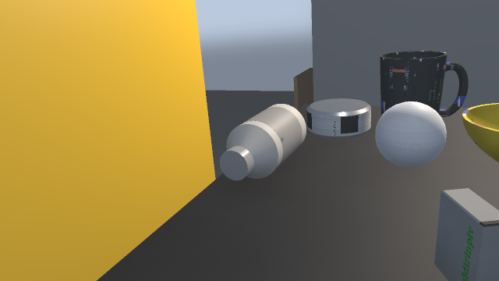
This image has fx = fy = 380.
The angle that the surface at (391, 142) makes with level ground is 89°.
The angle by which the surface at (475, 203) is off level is 0°.
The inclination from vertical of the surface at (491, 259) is 0°.
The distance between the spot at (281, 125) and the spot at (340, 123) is 0.119 metres.
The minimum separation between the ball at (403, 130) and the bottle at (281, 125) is 0.078 metres.
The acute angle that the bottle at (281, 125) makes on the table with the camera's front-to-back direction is 28°.
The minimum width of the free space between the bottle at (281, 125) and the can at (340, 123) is 0.056 metres.
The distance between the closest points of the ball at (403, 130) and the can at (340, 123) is 0.068 metres.
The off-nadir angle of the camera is 71°.
